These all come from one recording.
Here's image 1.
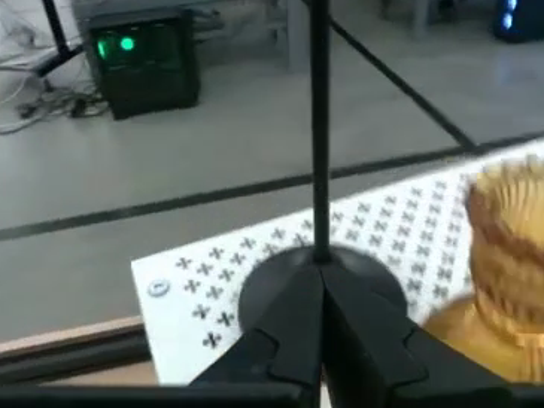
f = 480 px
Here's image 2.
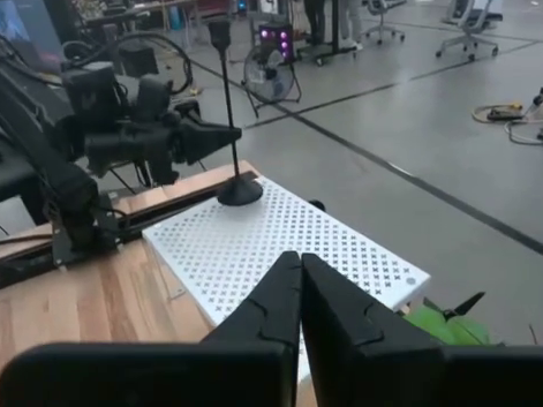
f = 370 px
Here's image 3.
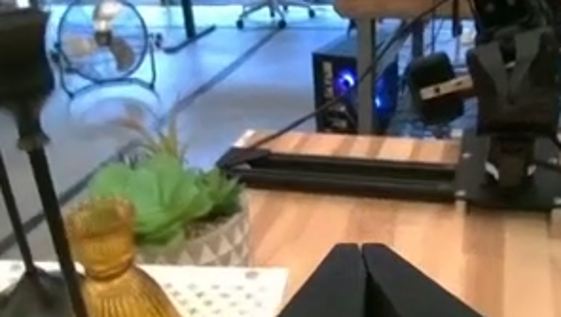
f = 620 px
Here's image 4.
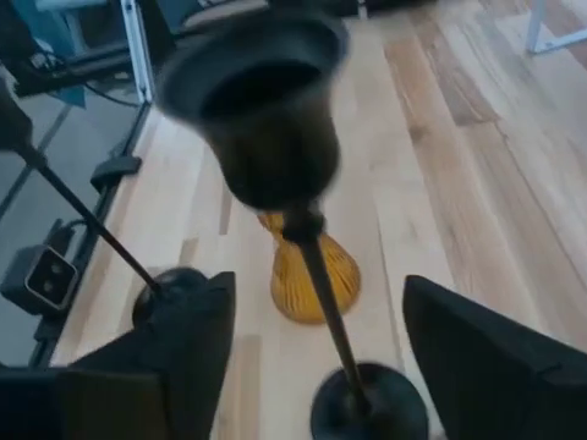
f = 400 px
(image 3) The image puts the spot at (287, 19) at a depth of 5.0 metres.
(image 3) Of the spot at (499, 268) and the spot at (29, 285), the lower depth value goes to the spot at (29, 285).
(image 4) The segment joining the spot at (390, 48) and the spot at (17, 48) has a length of 0.6 metres.
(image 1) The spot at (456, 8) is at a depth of 3.5 metres.
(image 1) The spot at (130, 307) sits 1.6 metres from the camera.
